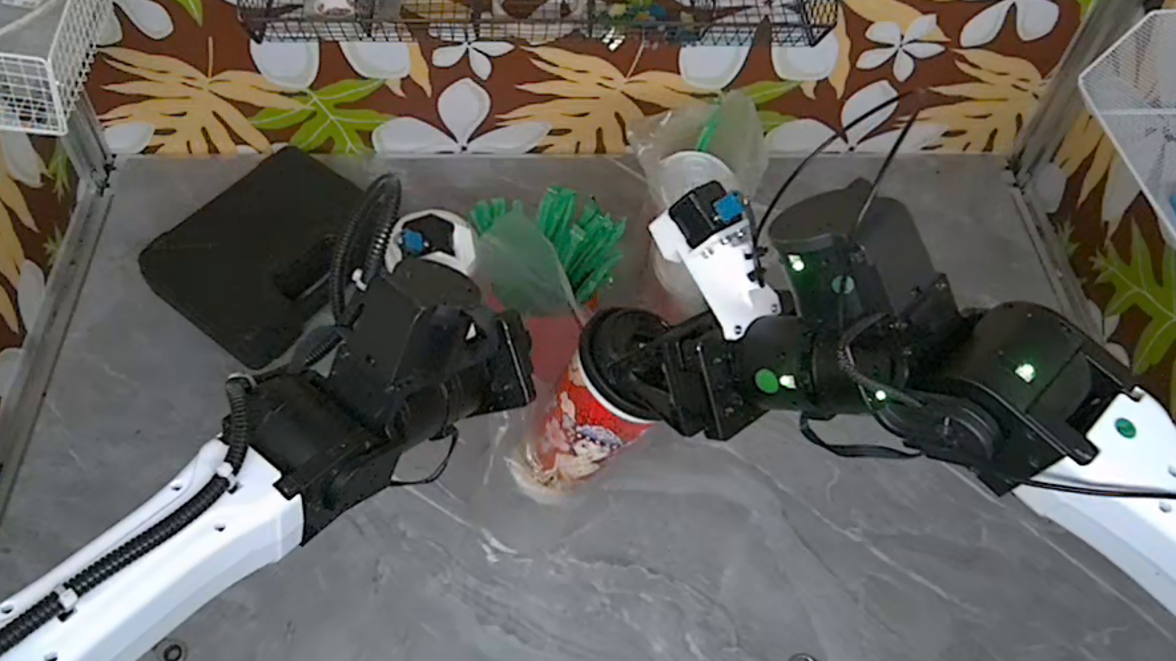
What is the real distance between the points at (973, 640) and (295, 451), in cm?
66.6
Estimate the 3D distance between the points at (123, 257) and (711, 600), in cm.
75.2
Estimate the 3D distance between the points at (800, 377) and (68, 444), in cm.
75.9
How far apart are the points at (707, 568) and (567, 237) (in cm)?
33.4
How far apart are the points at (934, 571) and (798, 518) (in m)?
0.13
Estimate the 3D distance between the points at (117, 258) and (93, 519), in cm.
33.6
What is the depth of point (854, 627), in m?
0.87
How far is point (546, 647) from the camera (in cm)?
86.2
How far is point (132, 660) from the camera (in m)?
0.48
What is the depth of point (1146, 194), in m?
0.80
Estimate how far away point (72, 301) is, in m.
1.11
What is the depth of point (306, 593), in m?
0.89
